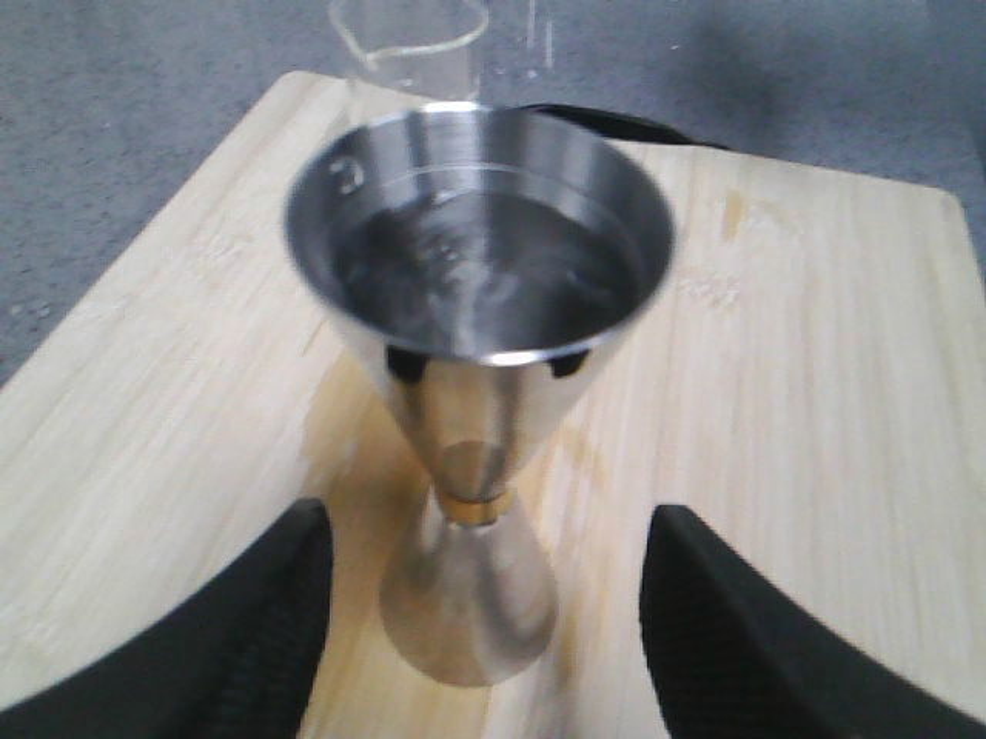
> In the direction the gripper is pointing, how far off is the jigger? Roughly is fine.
7 mm
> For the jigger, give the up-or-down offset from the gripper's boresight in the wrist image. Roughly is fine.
up 46 mm
